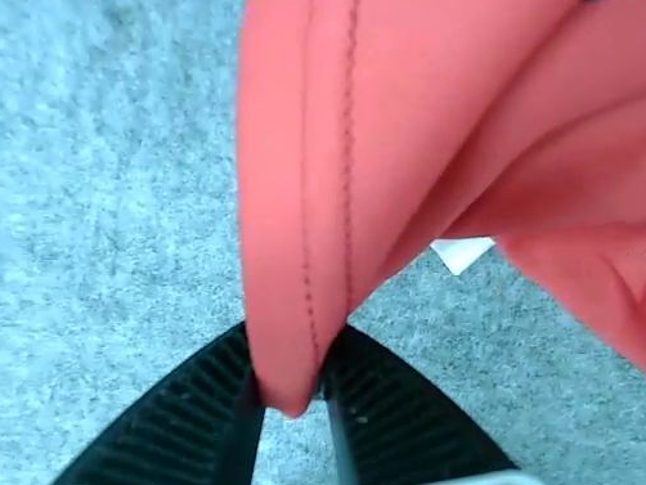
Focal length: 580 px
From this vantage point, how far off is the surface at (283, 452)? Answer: Depth: 207 millimeters.
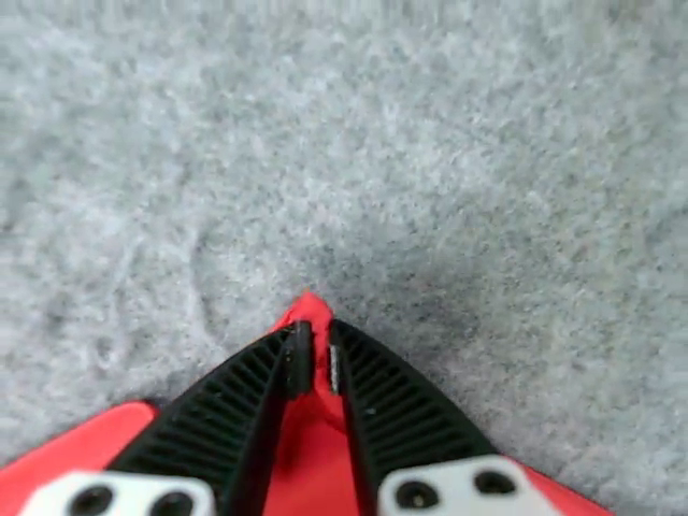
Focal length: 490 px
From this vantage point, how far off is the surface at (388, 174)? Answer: Depth: 128 millimeters.
